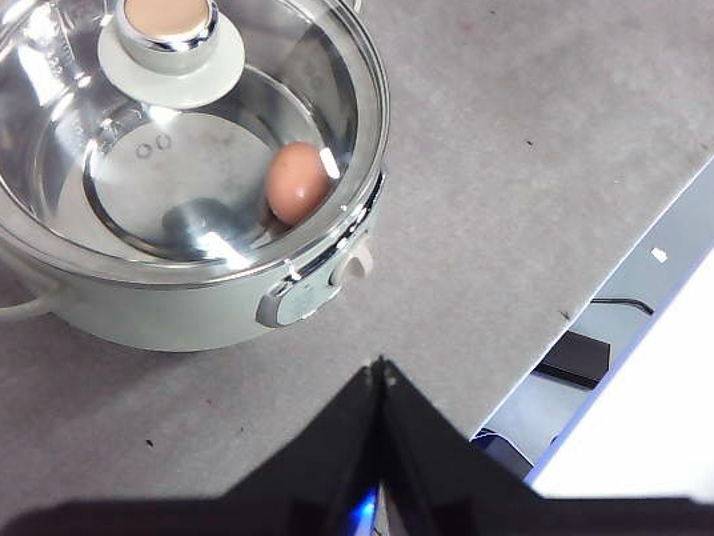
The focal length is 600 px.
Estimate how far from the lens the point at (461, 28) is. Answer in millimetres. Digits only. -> 583
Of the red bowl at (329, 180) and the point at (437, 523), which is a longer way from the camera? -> Not in the image
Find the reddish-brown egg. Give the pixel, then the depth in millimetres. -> (296, 182), 385 millimeters
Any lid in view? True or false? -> True
